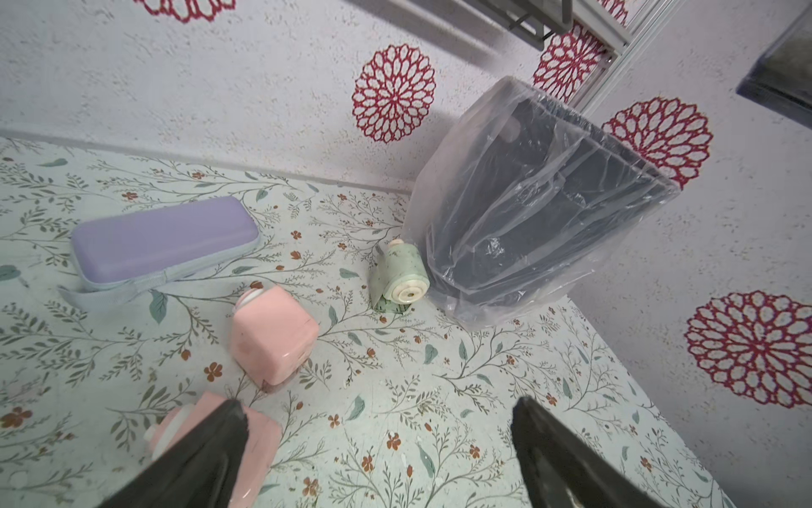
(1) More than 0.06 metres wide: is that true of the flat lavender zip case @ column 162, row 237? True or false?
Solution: true
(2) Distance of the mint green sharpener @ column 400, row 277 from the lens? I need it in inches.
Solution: 14.0 inches or so.
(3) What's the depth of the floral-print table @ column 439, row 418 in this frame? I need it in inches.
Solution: It's roughly 13.1 inches from the lens.
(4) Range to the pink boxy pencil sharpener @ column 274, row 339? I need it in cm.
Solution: Maybe 24.0 centimetres.
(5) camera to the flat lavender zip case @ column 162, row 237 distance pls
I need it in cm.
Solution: 29.4 centimetres or so.
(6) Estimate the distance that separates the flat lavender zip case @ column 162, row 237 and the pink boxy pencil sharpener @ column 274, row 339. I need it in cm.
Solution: About 16.9 centimetres apart.
